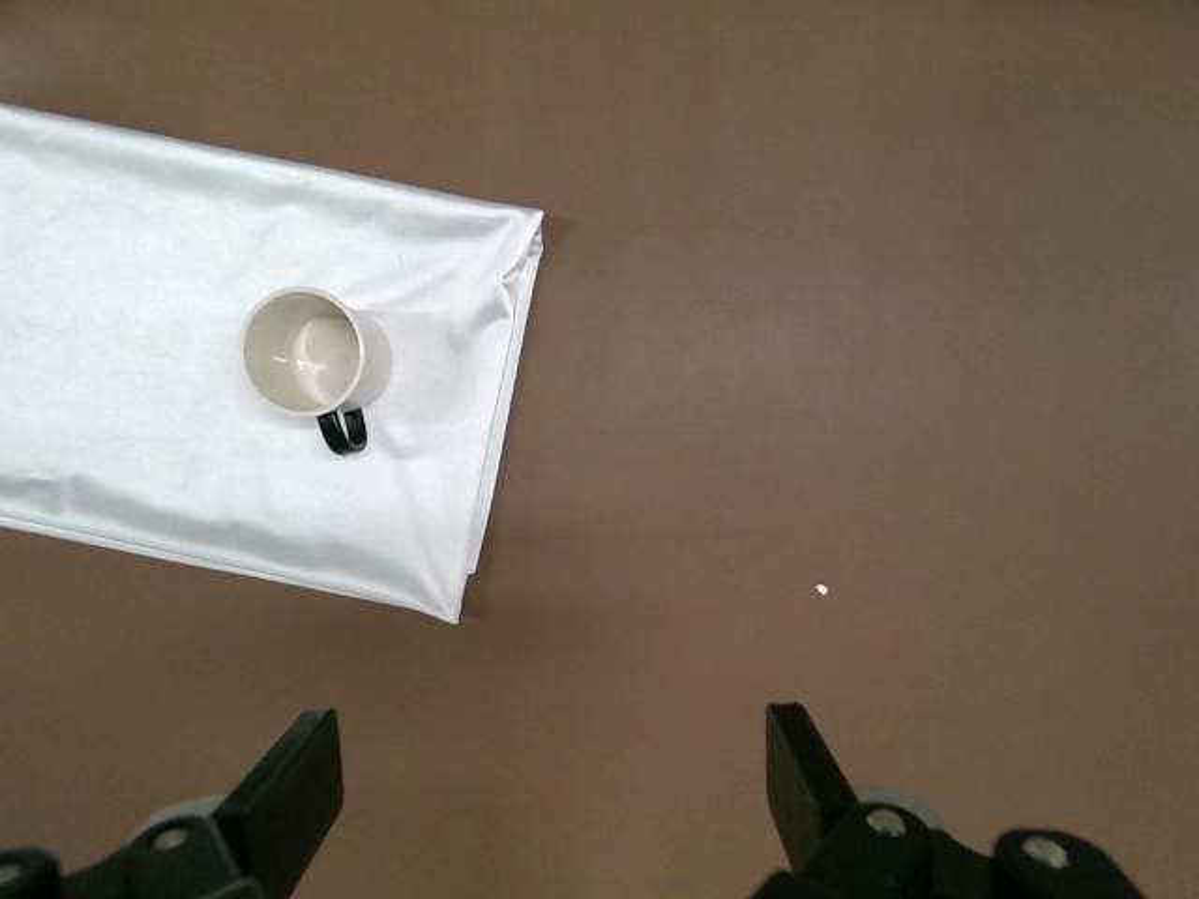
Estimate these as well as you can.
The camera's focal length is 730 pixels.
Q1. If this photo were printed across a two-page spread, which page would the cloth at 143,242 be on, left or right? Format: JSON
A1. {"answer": "left"}

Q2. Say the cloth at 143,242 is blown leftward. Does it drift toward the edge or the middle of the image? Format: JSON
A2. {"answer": "the edge"}

